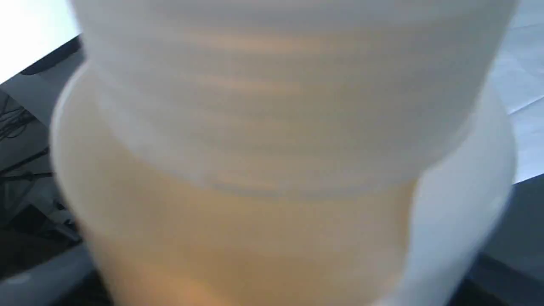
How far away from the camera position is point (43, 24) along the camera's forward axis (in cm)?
37.4

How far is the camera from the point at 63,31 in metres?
0.41

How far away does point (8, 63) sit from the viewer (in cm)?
37.4

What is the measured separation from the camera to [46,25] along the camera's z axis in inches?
14.96

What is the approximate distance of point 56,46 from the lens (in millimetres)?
420

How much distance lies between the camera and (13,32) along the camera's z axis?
347 mm

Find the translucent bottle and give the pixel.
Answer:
(272, 169)

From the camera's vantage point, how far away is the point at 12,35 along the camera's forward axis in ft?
1.14
